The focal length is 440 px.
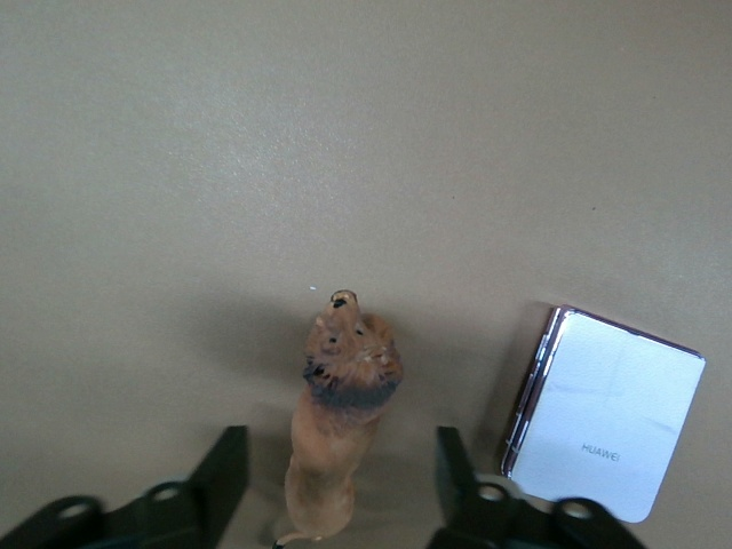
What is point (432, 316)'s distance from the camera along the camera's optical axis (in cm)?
20.2

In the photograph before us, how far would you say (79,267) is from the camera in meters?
0.19

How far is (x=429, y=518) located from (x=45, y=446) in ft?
0.58

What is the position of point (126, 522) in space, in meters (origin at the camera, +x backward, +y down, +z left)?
(-0.107, 0.059, 0.059)

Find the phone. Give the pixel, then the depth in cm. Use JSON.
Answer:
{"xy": [604, 411], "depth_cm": 19.7}

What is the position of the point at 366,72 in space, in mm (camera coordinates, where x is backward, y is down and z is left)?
(-193, -90, 1)

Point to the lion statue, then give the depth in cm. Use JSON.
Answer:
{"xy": [339, 430], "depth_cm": 14.4}

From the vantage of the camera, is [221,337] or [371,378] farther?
[221,337]

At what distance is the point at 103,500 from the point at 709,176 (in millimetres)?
317

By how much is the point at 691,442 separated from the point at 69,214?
308mm

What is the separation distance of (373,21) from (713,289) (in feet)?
0.67

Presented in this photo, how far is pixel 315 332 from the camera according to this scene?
135 millimetres

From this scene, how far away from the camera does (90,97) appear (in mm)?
185

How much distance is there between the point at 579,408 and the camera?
196 mm

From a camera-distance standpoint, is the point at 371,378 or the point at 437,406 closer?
the point at 371,378

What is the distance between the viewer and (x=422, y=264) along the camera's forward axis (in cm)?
20.0

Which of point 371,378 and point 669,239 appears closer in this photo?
point 371,378

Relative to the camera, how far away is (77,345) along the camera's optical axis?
19.2 centimetres

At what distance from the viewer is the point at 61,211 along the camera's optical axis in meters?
0.19
